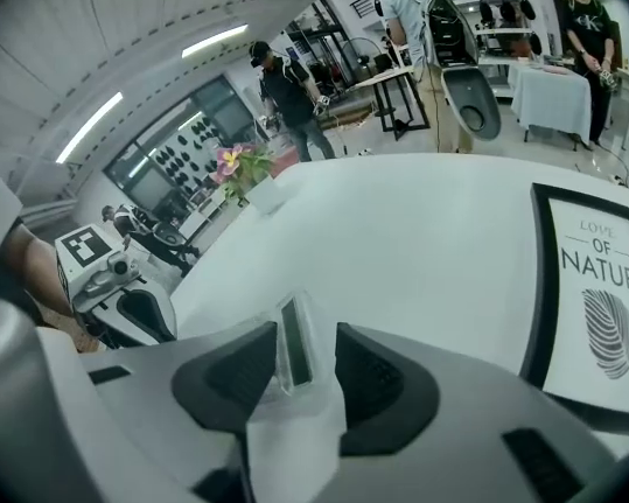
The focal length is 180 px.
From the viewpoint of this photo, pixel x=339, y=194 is 29.0 centimeters away.
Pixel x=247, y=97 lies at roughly 314.0 centimeters from the camera.
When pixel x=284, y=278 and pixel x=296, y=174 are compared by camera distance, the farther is pixel x=296, y=174.
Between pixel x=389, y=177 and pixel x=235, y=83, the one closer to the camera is pixel x=389, y=177.
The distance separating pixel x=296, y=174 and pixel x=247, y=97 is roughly 463.1 centimeters.
